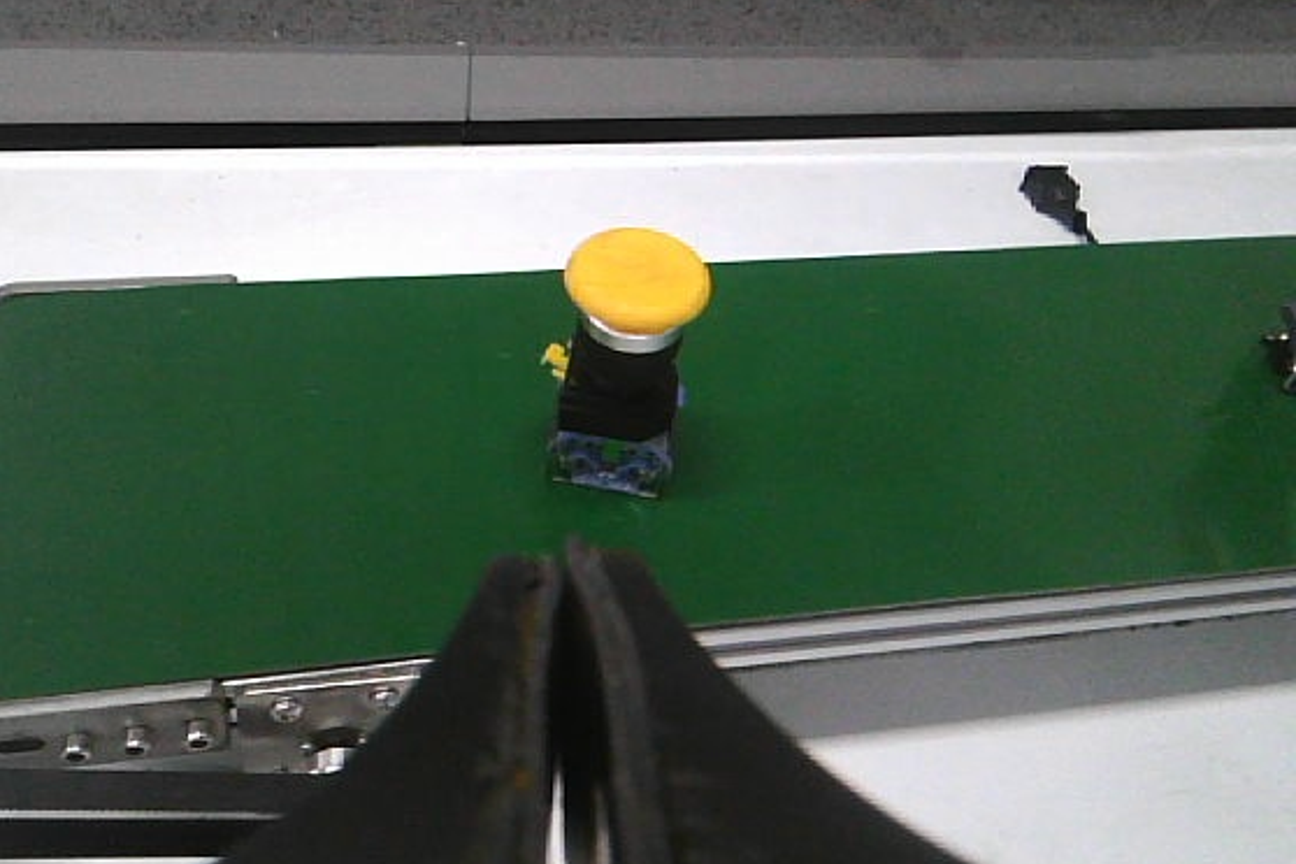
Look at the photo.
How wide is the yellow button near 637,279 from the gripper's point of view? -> 0.037 m
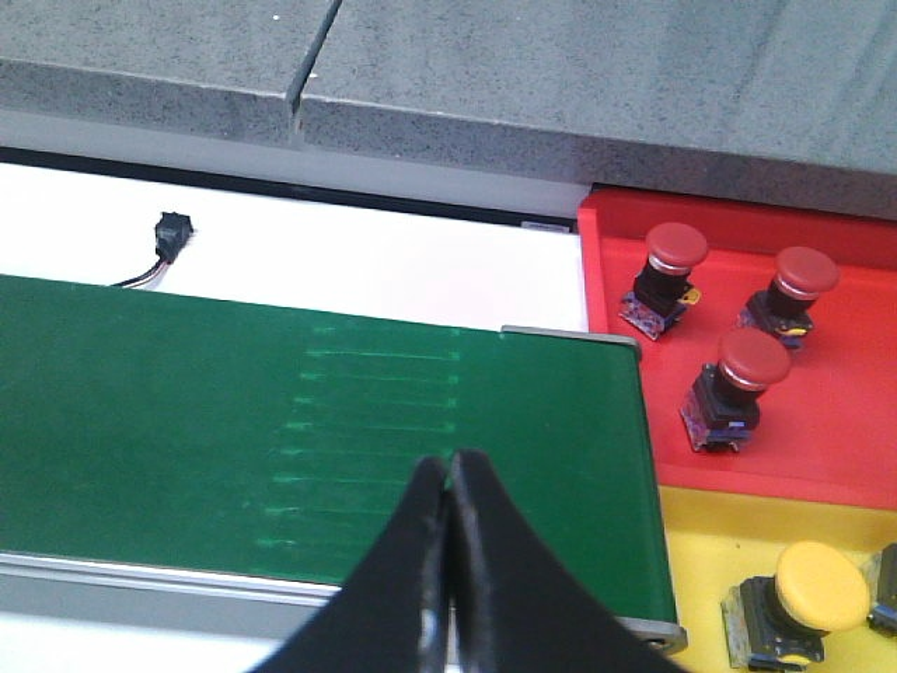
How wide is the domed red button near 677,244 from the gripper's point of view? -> 0.036 m
